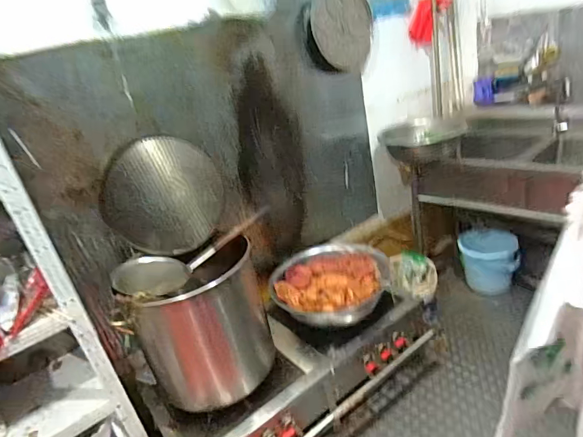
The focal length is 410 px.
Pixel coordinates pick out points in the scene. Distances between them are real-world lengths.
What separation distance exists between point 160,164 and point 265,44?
0.656 meters

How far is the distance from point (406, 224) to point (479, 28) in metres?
1.037

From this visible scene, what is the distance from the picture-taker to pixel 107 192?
1.538m

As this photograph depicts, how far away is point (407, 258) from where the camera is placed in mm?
2057

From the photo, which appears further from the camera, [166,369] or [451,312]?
[451,312]

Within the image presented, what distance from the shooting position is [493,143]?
2255mm

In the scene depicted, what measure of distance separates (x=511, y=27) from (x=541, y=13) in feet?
0.496

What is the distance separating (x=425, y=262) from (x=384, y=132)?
0.674 m

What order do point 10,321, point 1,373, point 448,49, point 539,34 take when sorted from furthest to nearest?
point 448,49 → point 539,34 → point 1,373 → point 10,321

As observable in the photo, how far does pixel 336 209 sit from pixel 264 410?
106.6 cm

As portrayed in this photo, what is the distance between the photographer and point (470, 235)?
216.9 centimetres

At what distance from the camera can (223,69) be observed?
1662 mm

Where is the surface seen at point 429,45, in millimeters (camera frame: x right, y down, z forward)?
(690, -866, 2061)

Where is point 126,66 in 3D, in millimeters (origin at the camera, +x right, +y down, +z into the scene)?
(-579, -533, 1449)

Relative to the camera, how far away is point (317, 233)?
2.138m

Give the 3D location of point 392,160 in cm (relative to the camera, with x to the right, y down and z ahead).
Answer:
(52.2, -30.0, 214.2)

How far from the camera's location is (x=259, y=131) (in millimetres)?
1827

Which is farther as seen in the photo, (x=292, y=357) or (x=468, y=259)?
(x=468, y=259)

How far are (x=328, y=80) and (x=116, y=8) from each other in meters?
0.909

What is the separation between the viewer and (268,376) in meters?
1.552

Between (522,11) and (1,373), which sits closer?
(1,373)

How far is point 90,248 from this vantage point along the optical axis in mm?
1567

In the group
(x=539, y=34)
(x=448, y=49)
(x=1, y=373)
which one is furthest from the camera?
(x=448, y=49)
